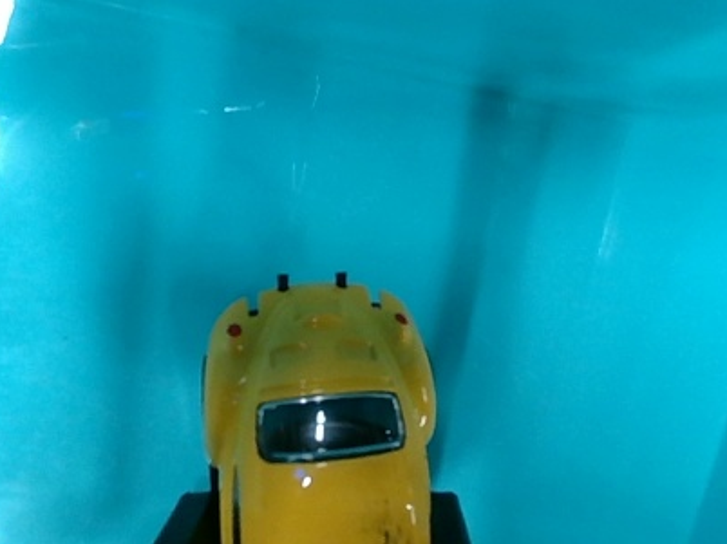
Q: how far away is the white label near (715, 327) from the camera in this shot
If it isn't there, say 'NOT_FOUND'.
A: NOT_FOUND
Q: How far is the turquoise bin near (628, 420) located from the surface at (120, 85)? If it isn't there, say 'NOT_FOUND'.
A: about 6.5 inches
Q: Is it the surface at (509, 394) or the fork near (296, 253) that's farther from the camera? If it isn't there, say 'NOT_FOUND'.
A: NOT_FOUND
Q: What is the distance between the camera and the surface at (586, 519)?
A: about 8.4 inches
Q: Give me the range from the camera to the surface at (713, 58).
A: about 4.1 inches
Q: Locate the yellow beetle car with one point. If it isn't there, say 'NOT_FOUND'.
A: (319, 490)
